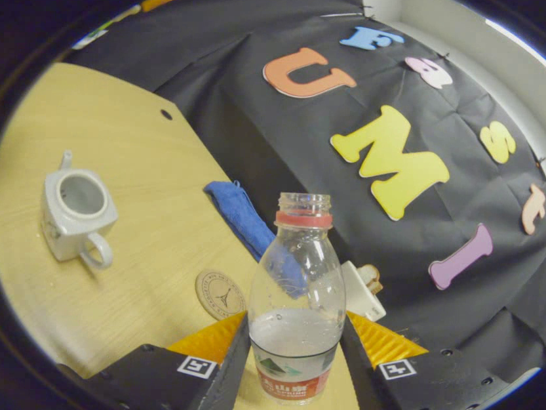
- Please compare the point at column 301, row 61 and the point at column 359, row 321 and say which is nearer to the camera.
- The point at column 359, row 321.
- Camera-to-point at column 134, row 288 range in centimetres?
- Looks like 18.5 cm.
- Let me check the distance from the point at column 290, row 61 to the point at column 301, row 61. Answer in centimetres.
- approx 4.8 cm
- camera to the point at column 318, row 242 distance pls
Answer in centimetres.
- Roughly 11.1 cm.
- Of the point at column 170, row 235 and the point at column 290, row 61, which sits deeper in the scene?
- It's the point at column 290, row 61.
